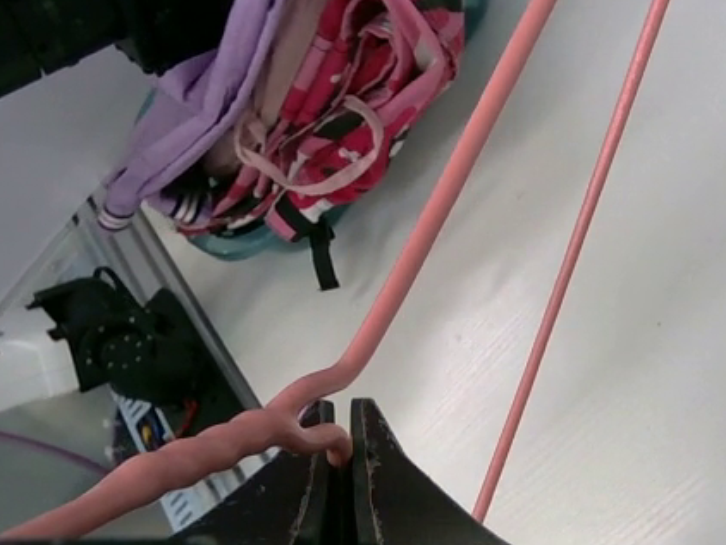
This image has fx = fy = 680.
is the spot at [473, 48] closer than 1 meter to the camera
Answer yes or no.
yes
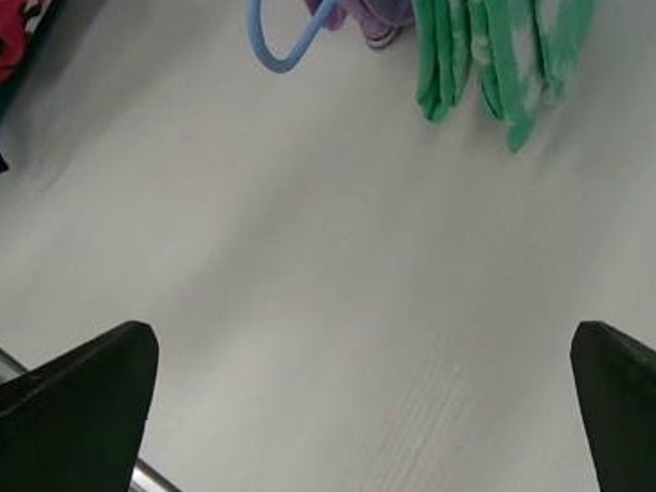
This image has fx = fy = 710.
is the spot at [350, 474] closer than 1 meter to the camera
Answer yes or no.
yes
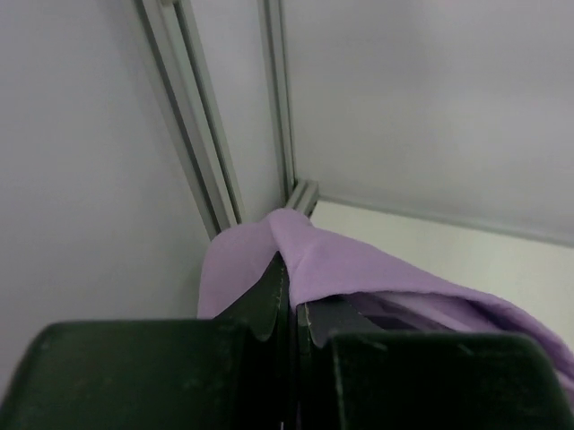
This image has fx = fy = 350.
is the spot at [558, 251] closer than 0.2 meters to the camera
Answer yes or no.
no
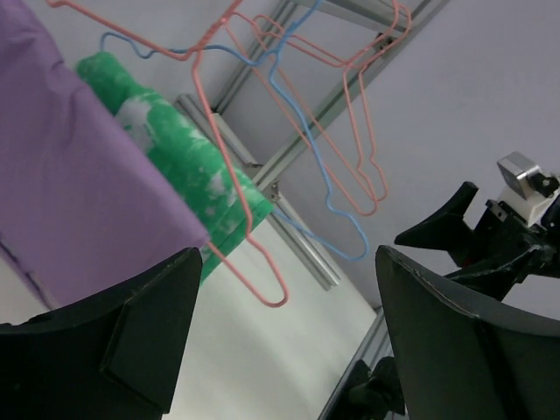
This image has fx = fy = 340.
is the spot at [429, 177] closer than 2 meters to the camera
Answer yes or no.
yes
